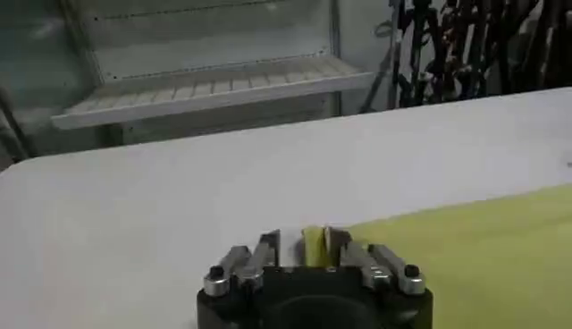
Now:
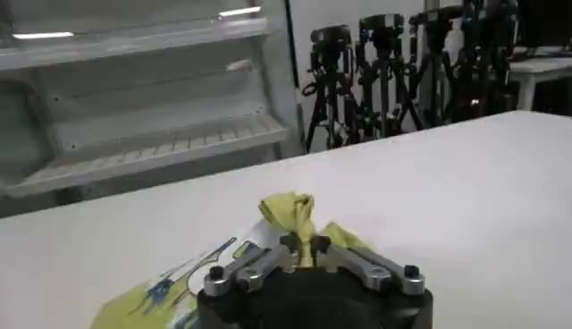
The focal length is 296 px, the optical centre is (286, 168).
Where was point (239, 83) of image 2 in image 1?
[304, 15]
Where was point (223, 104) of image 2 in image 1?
[283, 39]
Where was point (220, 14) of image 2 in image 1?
out of view
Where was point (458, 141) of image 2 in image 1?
out of view
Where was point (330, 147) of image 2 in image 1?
[407, 100]
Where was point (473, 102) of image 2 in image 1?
out of view
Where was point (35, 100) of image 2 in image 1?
[72, 18]
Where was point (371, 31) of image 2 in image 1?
out of view
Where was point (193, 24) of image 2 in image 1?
out of view
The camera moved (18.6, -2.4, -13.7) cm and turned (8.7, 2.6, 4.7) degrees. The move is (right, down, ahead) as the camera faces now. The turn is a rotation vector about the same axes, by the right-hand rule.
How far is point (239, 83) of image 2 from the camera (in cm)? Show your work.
Match in image 1: (304, 15)
Lens distortion: small
Without the rotation = (304, 15) rotated by (-8.7, -2.6, -4.7) degrees = (280, 68)
Parallax in x = 280 − 239 = 41 px
Pixels from centre = 280 − 286 = -6 px
Depth = (focal length × move right − pixels from centre × move ahead) ÷ parallax = (296 × 18.6 − (-6) × (-13.7)) ÷ 41 = (5505.6 − 82.2) ÷ 41 = 5423.4 ÷ 41 = 132.3 cm
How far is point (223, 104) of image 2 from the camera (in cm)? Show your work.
Match in image 1: (283, 39)
Lens distortion: small
Without the rotation = (283, 39) rotated by (-8.7, -2.6, -4.7) degrees = (262, 90)
Parallax in x = 262 − 223 = 39 px
Pixels from centre = 262 − 286 = -24 px
Depth = (focal length × move right − pixels from centre × move ahead) ÷ parallax = (296 × 18.6 − (-24) × (-13.7)) ÷ 39 = (5505.6 − 328.8) ÷ 39 = 5176.8 ÷ 39 = 132.7 cm
